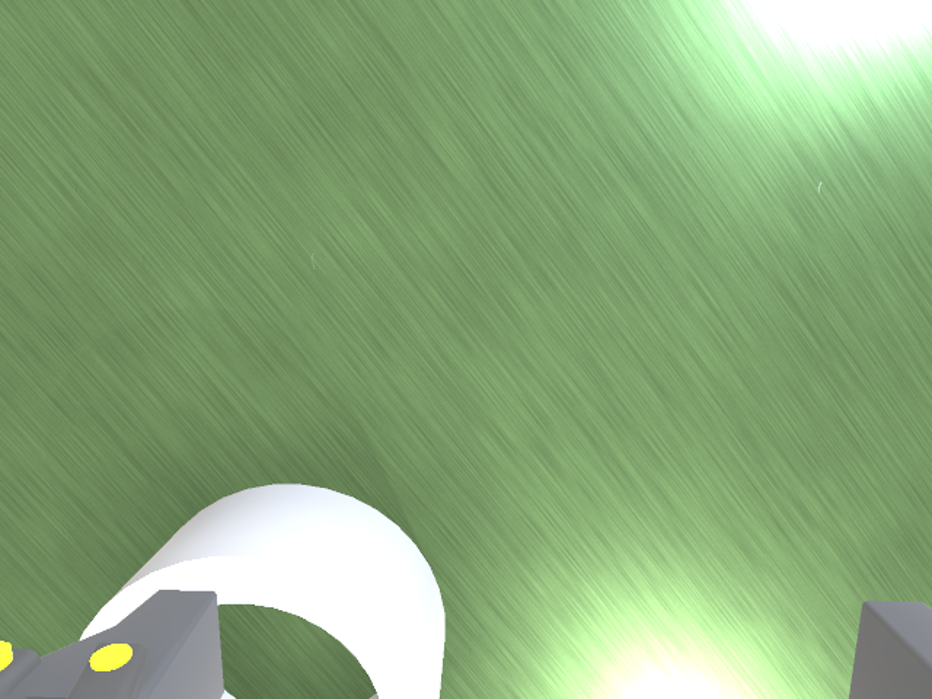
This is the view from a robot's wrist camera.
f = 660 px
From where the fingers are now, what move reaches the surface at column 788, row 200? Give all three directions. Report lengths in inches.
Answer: 3.3 inches to the right, 2.7 inches up and 4.5 inches forward
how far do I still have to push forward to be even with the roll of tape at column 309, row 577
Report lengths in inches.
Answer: 2.6 inches
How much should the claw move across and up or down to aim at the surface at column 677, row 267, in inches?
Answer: 2.1 inches to the right and 2.0 inches up
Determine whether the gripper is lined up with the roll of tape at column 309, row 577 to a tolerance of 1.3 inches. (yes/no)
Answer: No
